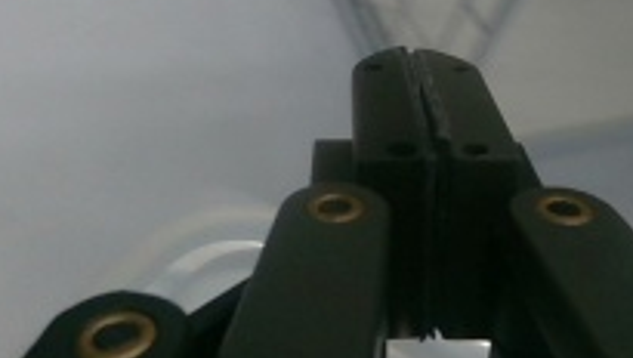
Which has the larger depth value, point (347, 81) or the spot at (192, 242)? Return JSON.
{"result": "point (347, 81)"}
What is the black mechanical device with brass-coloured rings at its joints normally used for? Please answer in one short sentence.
It is normally used for grasping and holding objects.
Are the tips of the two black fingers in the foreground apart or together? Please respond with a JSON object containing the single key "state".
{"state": "together"}
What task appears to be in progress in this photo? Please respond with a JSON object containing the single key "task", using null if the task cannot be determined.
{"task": null}
Can you tell how far point (26, 20) is from the camera? (in cm) Return JSON.
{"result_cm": 24.3}
